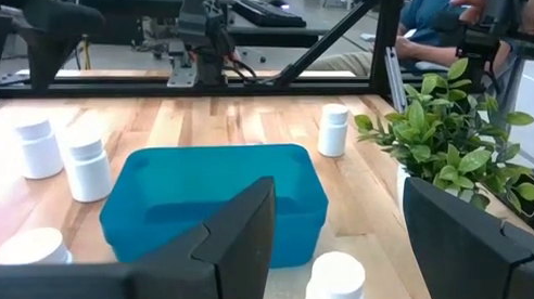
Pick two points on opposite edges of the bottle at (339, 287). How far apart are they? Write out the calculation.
Real size ≈ 3.7 cm
Edge pixels: (308, 286), (363, 289)
Apparent size = √((363 − 308)² + (289 − 286)²) = 55 px
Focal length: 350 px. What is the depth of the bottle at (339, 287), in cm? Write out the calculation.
Depth = focal length × real size ÷ apparent size = 350 × 3.7 ÷ 55 = 23.5 cm
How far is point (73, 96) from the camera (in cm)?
64.3
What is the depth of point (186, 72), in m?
0.728
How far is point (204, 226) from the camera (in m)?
0.072
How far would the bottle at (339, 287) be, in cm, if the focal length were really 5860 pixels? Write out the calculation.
Depth = focal length × real size ÷ apparent size = 5860 × 3.7 ÷ 55 = 394.2 cm
